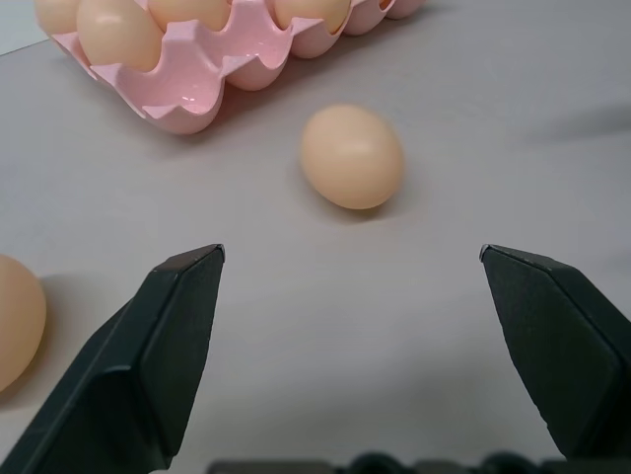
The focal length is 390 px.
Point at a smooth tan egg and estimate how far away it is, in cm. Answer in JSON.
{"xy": [116, 30], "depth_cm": 19.0}
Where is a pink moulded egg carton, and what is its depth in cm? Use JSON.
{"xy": [178, 96], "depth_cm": 20.0}
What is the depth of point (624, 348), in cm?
5.9
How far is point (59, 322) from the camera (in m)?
0.137
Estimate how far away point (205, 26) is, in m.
0.205
